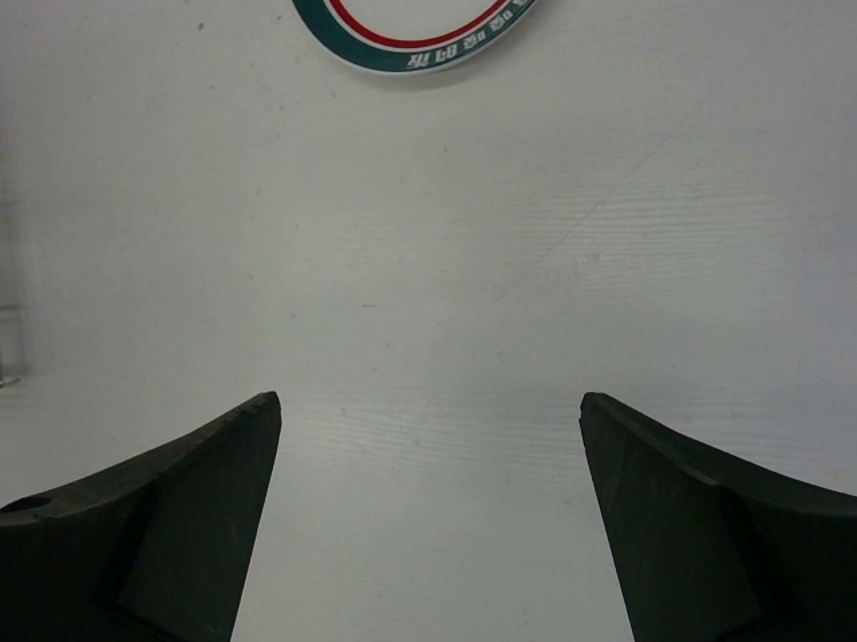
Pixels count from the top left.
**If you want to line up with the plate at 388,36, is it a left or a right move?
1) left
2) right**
1

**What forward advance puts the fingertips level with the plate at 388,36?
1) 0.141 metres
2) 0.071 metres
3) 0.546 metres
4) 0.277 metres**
4

